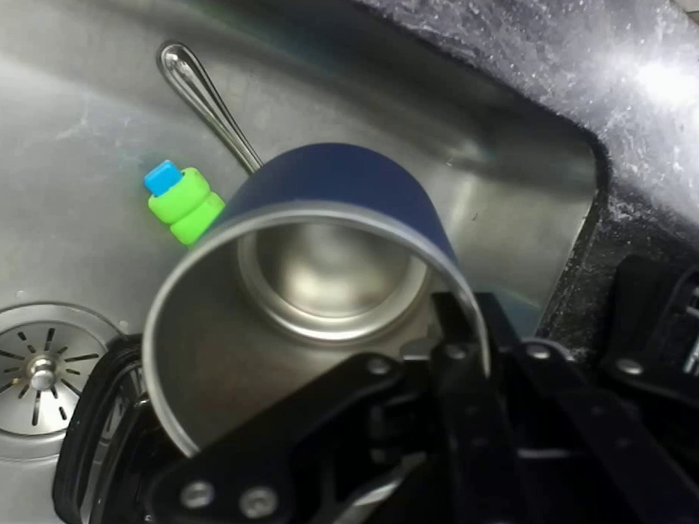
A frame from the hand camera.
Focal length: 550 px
Could you estimate how far the spot at (610,34) is from the camera?
11.3in.

Could you estimate how far the spoon @ (204,97) is from the camera?
13.3in.

Could you estimate how far the spot at (79,444) is from the camera?
13.4in.

Could you estimate how far the spot at (581,187) is from the camera?
13.6in.

Could you estimate how far the spot at (631,495) is from the camera?
3.0in.

Could you estimate how far the spot at (392,145) is from the camera?
15.9in.

Quick one: the spot at (47,500) nearer the lens than the spot at (207,326)? Reply YES or NO.
NO.

